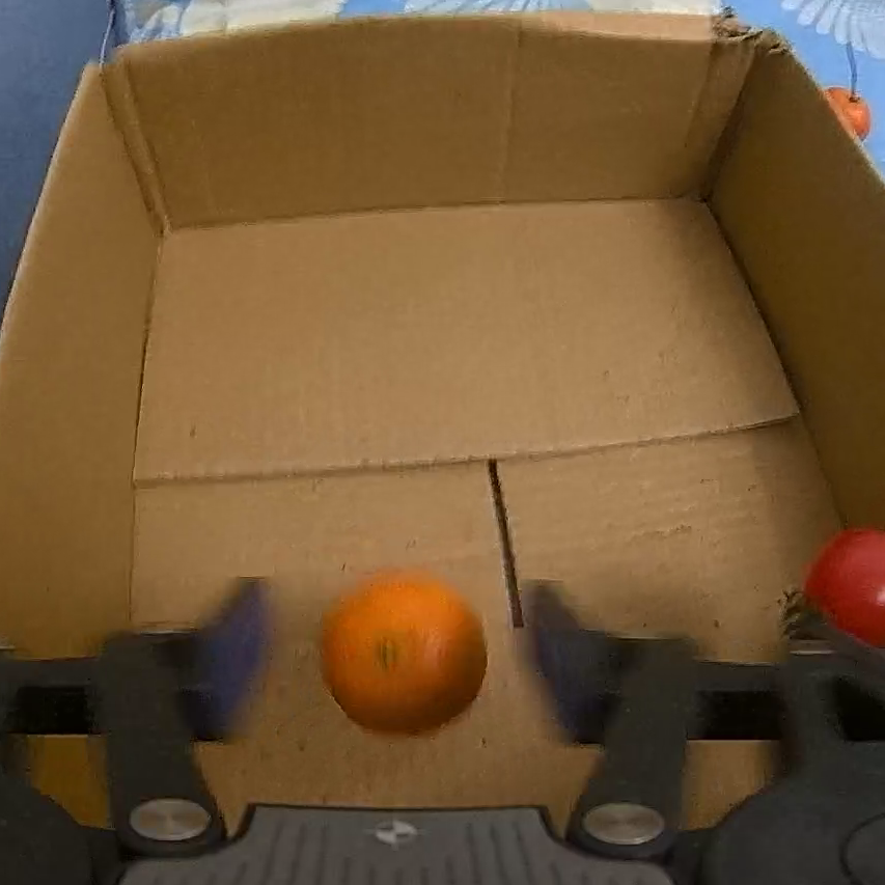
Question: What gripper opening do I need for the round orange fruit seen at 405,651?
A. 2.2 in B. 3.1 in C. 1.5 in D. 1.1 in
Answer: D. 1.1 in

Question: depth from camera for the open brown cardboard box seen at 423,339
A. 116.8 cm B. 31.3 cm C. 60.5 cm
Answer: B. 31.3 cm

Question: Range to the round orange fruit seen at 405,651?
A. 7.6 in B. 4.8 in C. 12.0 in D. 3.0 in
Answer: B. 4.8 in

